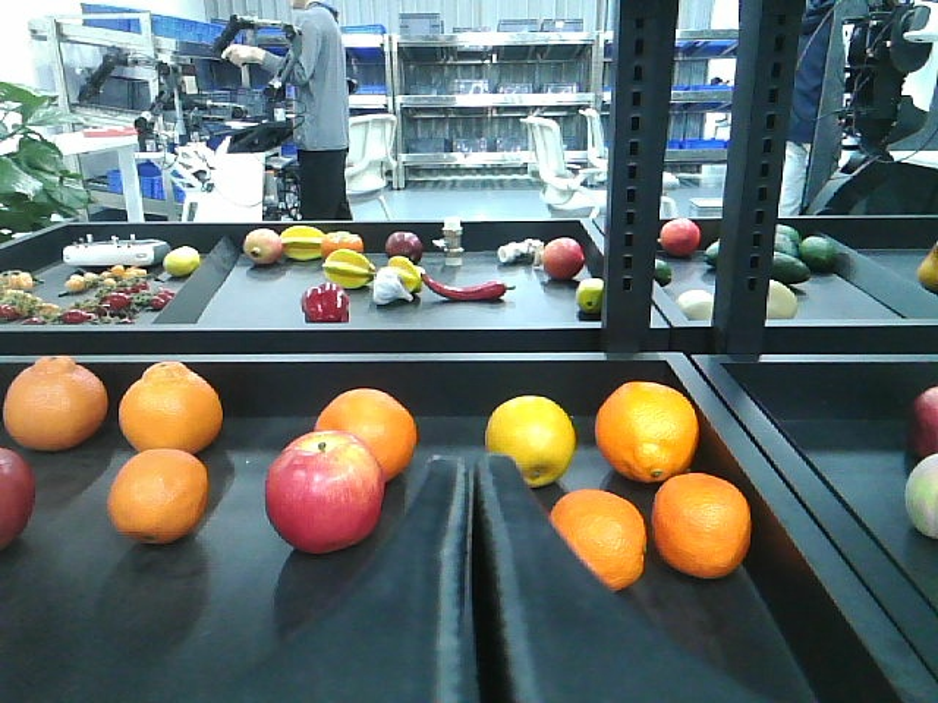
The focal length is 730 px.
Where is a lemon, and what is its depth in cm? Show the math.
Location: (531, 440)
Edge pixels: (498, 405), (569, 466)
Size in pixels = √((569 − 498)² + (466 − 405)²) = 94 px
Physical size ≈ 8.4 cm
Depth = focal length × physical size / size in pixels = 730 × 8.4 / 94 = 65.2 cm
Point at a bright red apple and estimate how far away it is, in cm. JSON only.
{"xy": [323, 491], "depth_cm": 55.7}
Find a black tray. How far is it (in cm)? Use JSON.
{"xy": [220, 614], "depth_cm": 52.3}
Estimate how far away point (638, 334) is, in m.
0.831
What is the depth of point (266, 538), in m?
0.609
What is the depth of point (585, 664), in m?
0.065
